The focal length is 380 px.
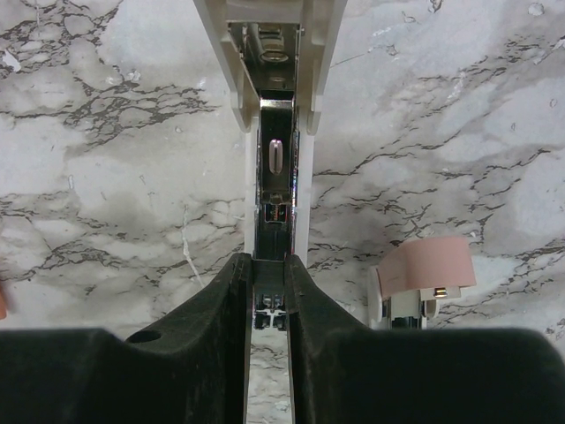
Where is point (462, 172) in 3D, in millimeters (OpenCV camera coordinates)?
(82, -18, 176)

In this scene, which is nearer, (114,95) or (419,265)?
(419,265)

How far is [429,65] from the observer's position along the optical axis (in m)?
0.164

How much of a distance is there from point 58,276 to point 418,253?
0.176 meters

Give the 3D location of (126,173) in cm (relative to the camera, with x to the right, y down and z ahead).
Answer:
(-7.4, -1.8, 18.0)

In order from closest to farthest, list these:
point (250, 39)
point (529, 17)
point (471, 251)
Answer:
point (250, 39) → point (529, 17) → point (471, 251)

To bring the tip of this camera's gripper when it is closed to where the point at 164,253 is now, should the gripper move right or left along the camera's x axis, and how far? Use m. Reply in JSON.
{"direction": "left", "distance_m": 0.053}

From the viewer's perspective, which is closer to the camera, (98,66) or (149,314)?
(98,66)

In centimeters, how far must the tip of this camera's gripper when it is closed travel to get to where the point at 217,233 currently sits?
4.7

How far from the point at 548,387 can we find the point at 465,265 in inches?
3.62

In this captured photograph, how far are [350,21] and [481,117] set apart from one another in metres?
0.071

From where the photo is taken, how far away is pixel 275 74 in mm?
114

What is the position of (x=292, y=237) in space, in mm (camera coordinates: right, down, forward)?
(4, 10, 152)

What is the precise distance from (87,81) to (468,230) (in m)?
0.188

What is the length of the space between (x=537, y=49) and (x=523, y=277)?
106 mm

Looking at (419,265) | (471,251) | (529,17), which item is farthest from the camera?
(471,251)

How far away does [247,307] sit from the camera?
11.9cm

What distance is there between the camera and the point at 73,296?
0.650 ft

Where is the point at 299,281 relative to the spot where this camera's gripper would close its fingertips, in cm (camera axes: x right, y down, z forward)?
(1.0, 0.0, -3.9)

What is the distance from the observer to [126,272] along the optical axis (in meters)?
0.194

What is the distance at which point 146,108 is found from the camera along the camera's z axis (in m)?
0.172

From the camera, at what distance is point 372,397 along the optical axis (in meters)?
0.030

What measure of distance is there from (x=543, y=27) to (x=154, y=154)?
0.579 ft

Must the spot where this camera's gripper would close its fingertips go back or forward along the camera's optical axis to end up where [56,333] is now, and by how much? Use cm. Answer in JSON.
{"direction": "back", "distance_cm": 11.5}

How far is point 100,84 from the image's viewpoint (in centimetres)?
17.0

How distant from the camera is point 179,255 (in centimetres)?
19.0
